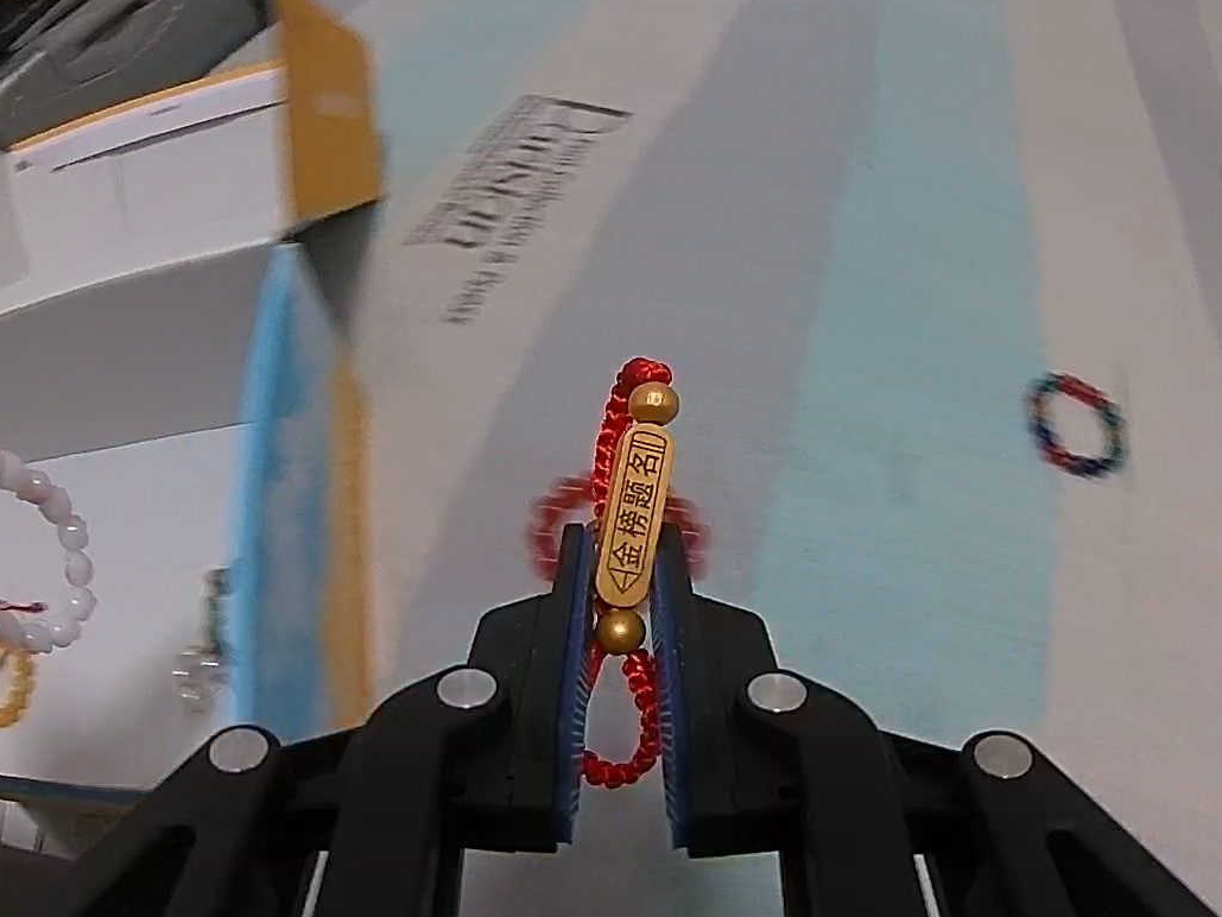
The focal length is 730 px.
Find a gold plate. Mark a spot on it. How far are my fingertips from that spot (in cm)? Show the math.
Where the fingertips would meet: at (636, 570), depth ≈ 12.9 cm
Gold plate: at (645, 455), depth ≈ 11.5 cm
Forward = object depth - fingertip depth = 11.5 - 12.9 = -1.4 cm
Right of the fingertips ≈ 0.1 cm
Down from the fingertips ≈ -2.3 cm
Straight-line distance = sqrt(forward^2 + right^2 + down^2) = sqrt((-1.4)^2 + 0.1^2 + (-2.3)^2) = 2.7 cm
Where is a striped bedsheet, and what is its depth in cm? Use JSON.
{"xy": [862, 160], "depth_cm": 51.0}
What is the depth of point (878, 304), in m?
0.41
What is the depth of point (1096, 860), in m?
0.04
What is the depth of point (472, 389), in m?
0.39
